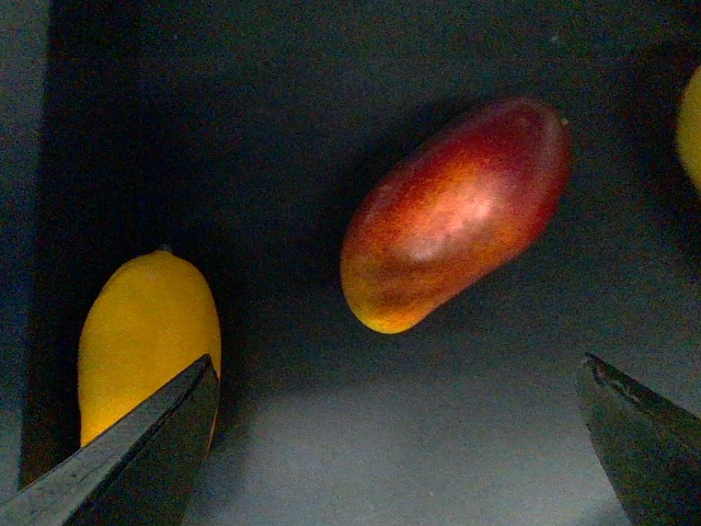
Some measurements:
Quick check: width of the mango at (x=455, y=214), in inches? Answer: 2.3
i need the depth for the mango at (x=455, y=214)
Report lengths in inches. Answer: 6.3
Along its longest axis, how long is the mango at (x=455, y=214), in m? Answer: 0.109
